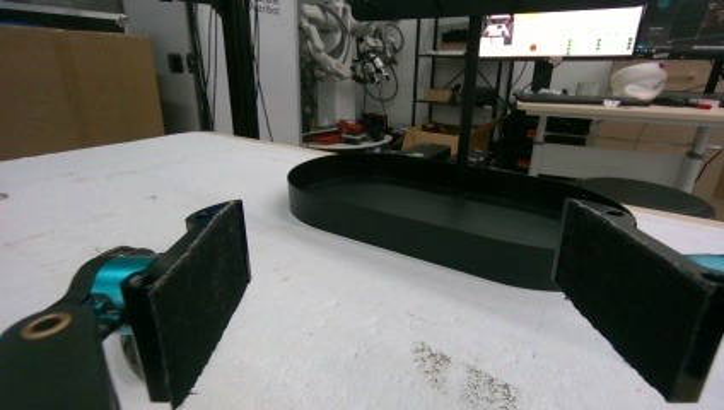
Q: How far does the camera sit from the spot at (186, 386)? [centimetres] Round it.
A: 7
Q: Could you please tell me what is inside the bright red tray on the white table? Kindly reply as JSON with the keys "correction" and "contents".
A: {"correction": "The tray on the white table is black, not bright red.", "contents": "It appears to be empty."}
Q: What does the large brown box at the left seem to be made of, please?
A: Cardboard
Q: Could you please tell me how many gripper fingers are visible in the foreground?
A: There are two gripper fingers visible in the foreground.
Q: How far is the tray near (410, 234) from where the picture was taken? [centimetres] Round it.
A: 26
